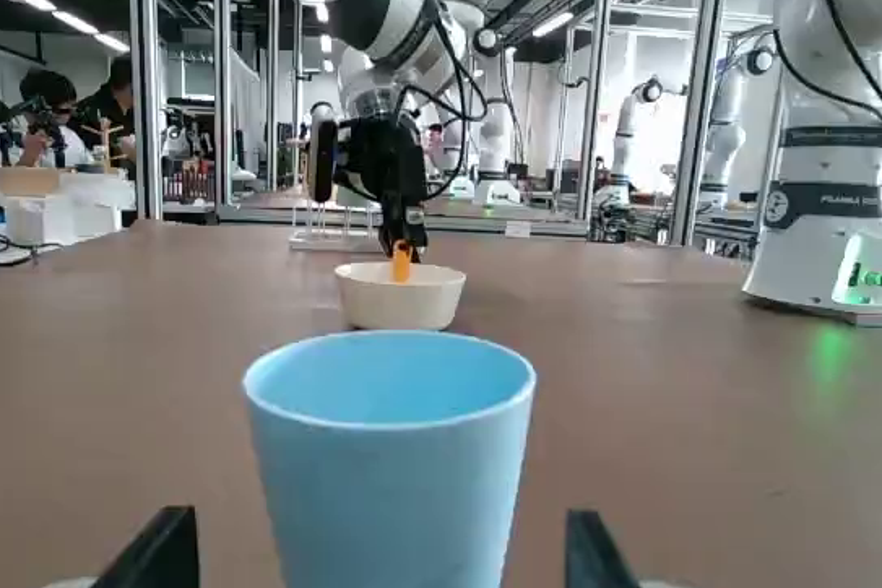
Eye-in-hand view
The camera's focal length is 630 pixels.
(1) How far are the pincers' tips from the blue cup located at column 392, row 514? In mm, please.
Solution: About 11mm.
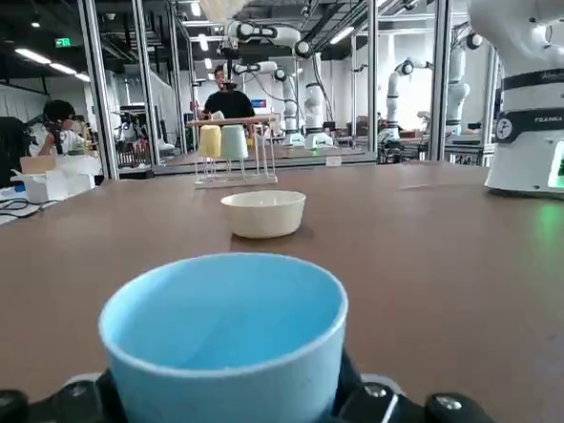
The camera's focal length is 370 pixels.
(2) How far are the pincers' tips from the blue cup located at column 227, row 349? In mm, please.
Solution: About 6mm.
